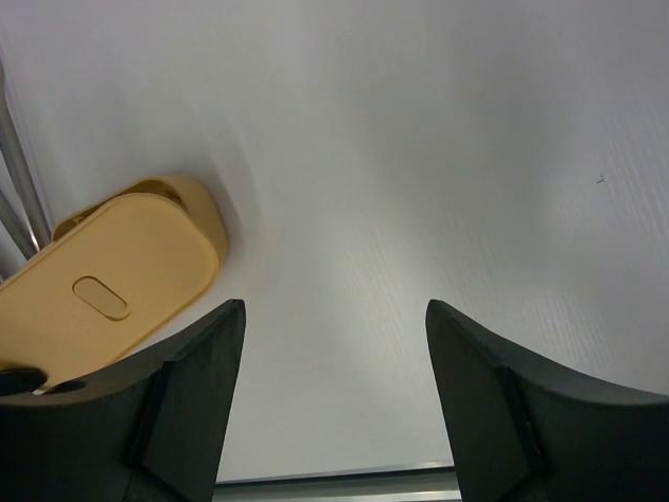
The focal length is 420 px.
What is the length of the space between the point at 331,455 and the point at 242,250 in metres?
0.212

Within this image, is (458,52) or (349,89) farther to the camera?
(349,89)

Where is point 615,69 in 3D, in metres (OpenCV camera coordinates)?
(0.169, -0.109, 0.246)

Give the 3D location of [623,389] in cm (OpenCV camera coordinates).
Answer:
(5.3, 2.5, 7.4)

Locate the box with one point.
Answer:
(198, 210)

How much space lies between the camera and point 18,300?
301 millimetres

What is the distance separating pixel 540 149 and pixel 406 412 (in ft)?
0.760

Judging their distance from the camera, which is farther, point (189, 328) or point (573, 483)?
point (189, 328)

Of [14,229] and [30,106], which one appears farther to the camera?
[14,229]

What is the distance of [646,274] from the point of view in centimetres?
26.3

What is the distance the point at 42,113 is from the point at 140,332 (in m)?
0.282

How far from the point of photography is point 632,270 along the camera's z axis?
0.265 meters

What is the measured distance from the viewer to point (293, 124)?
333 mm

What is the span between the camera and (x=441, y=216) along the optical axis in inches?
11.97

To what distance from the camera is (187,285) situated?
1.040 feet

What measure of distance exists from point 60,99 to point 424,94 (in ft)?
1.209

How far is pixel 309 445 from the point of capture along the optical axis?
39.8cm

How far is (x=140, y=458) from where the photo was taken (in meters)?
0.073
